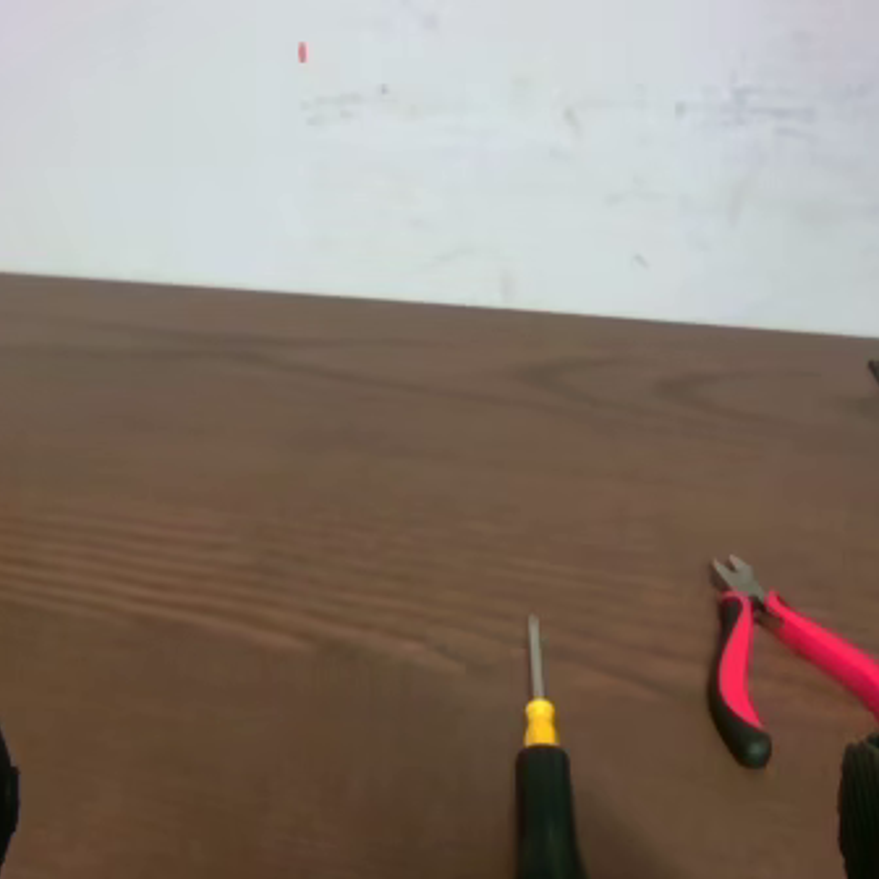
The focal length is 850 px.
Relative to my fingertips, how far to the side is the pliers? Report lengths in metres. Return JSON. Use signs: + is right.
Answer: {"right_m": 0.134}
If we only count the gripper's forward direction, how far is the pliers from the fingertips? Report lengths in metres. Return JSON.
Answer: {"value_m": 0.222}
